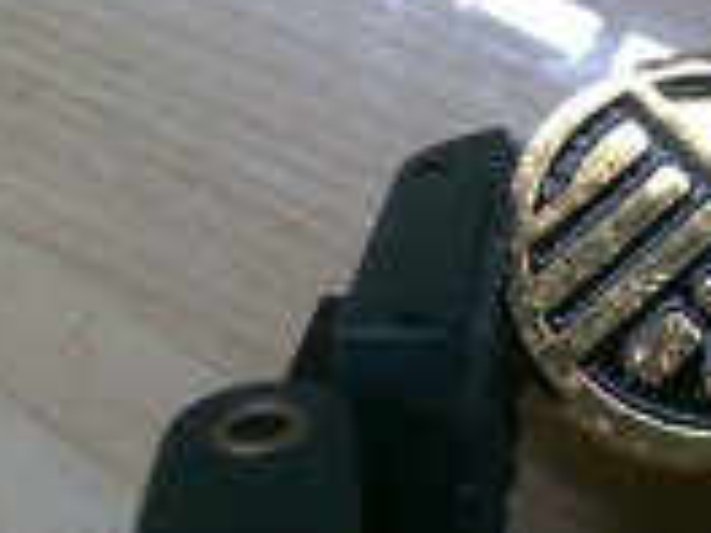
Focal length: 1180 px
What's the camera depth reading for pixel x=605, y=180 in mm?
approx. 81mm

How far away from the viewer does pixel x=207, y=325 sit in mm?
approx. 124mm

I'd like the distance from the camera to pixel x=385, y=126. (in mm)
approx. 127mm

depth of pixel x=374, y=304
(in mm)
approx. 75mm

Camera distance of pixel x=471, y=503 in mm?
approx. 73mm

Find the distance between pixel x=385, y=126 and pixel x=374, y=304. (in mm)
approx. 54mm

